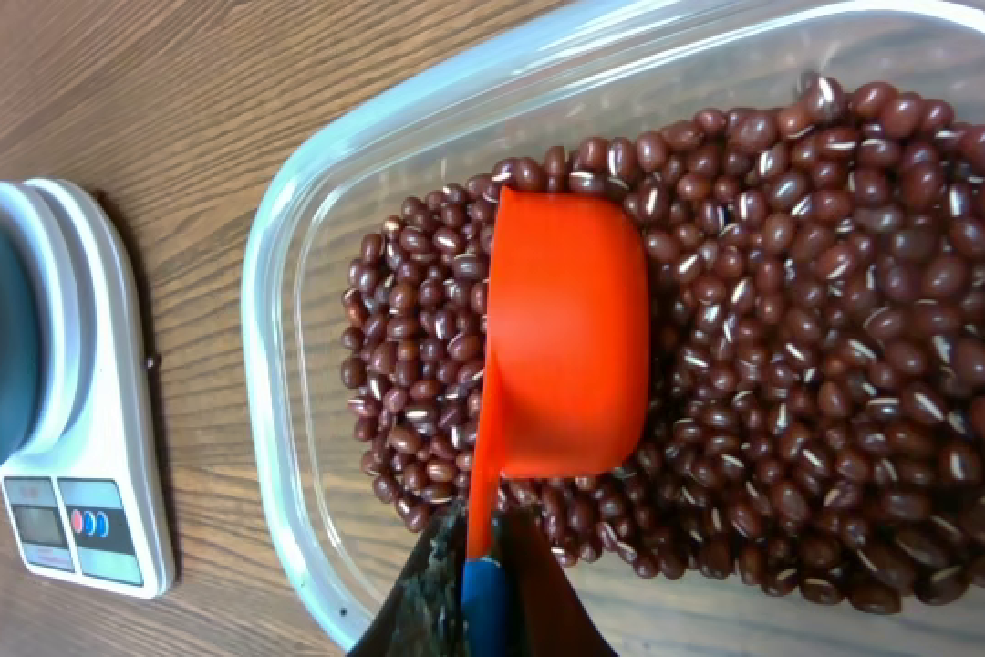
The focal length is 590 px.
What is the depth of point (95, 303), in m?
0.280
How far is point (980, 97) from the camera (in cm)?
12.2
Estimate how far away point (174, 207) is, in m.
0.283
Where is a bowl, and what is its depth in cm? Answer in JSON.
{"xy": [721, 61], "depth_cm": 14.5}
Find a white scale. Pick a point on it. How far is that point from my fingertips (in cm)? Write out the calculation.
Where the fingertips would meet: pixel (499, 543), depth ≈ 9.5 cm
White scale: pixel (81, 484), depth ≈ 30.1 cm
Forward = object depth − fingertip depth = 30.1 − 9.5 = 20.6 cm
Right of the fingertips ≈ -21.5 cm
Down from the fingertips ≈ 4.7 cm
Total distance = √(forward² + right² + down²) = √(20.6² + (-21.5)² + 4.7²) = 30.1 cm
